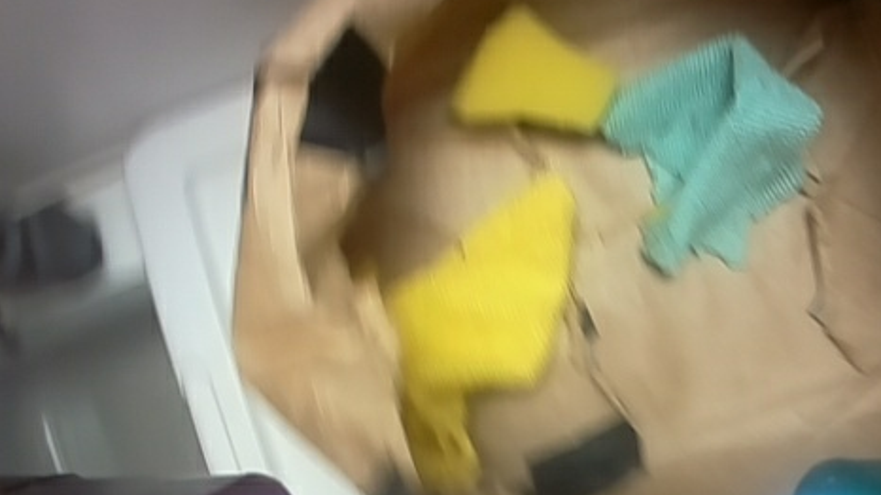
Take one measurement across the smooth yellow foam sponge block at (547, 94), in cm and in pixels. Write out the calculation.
Actual size: about 5.3 cm
Edge pixels: (475, 54), (598, 123)
Size in pixels = sqrt((598 - 475)^2 + (123 - 54)^2) = 141 px
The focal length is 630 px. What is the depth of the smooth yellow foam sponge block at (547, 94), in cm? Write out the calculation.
Depth = focal length * actual size / size in pixels = 630 * 5.3 / 141 = 23.7 cm
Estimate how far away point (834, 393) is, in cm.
24.5
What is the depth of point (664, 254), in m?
0.245
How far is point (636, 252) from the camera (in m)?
0.250
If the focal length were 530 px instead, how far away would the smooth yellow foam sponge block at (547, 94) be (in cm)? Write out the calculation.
Depth = focal length * actual size / size in pixels = 530 * 5.3 / 141 = 19.9 cm
